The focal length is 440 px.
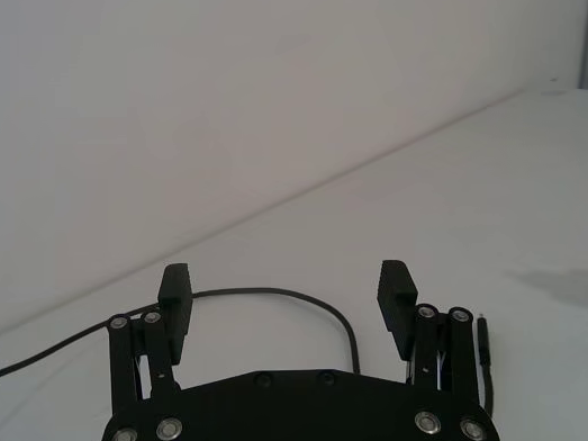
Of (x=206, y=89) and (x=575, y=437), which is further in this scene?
(x=206, y=89)

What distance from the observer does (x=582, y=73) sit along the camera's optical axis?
86.2cm

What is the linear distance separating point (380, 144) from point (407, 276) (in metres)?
0.506

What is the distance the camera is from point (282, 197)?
1.900 ft

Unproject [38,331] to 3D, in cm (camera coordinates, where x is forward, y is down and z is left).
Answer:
(42.8, 11.2, 25.8)

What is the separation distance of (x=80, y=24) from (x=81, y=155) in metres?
0.119

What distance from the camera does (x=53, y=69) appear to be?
387mm

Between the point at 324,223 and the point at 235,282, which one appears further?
the point at 324,223

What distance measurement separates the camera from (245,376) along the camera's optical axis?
111 millimetres

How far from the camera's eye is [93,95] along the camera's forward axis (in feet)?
1.351

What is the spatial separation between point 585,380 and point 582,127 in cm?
42.2

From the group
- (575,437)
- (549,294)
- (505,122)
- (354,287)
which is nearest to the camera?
(575,437)

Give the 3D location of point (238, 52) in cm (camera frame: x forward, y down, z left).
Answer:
(48.3, -18.2, 6.0)

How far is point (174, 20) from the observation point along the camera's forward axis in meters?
0.434

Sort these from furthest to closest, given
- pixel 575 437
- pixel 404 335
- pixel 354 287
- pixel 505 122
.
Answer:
pixel 505 122, pixel 354 287, pixel 575 437, pixel 404 335

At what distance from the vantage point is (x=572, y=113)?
629 mm

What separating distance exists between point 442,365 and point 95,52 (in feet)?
1.322

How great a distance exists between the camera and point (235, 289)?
0.425 m

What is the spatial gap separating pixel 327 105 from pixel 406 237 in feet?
0.704

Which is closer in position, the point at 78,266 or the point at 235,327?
the point at 235,327

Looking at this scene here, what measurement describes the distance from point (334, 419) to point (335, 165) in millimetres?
528

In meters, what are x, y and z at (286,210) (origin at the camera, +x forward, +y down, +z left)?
(0.566, -0.012, 0.010)

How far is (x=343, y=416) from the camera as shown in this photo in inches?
3.96
